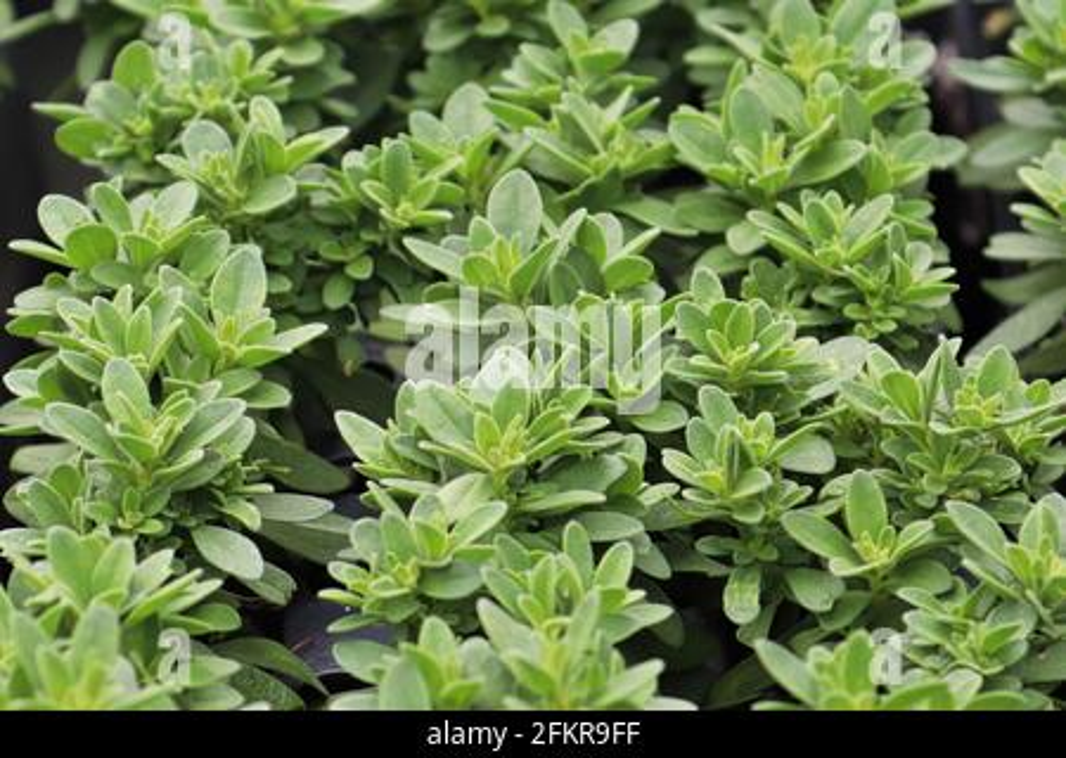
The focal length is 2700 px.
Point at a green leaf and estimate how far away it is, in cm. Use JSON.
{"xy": [268, 659], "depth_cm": 63.5}
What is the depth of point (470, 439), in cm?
61.7
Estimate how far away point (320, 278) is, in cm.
73.2
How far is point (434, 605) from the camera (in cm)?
60.5
